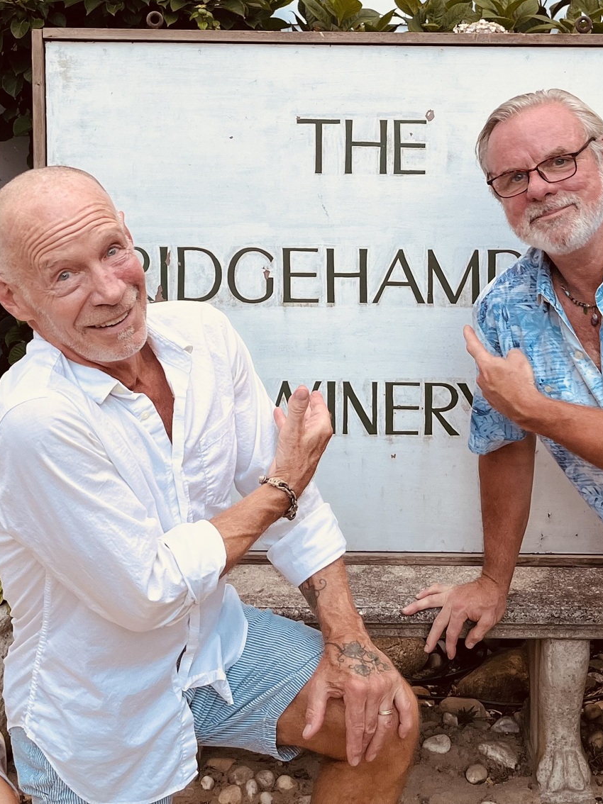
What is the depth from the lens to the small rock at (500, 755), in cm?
271.5
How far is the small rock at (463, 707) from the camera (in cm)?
295.9
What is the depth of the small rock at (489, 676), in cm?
301.2
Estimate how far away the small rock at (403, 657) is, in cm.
309.2
